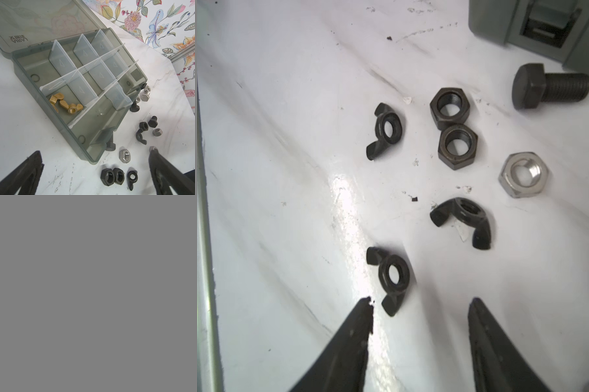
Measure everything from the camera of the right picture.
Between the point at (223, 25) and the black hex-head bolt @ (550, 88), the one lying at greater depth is the point at (223, 25).
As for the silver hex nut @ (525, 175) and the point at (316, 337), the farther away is the point at (316, 337).
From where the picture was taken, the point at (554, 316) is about 115 millimeters away.
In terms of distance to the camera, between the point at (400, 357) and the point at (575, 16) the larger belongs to the point at (400, 357).
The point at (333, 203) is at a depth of 162 millimeters.
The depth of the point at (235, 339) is 166 millimeters.
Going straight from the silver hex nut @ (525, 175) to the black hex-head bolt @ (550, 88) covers 50 millimeters.
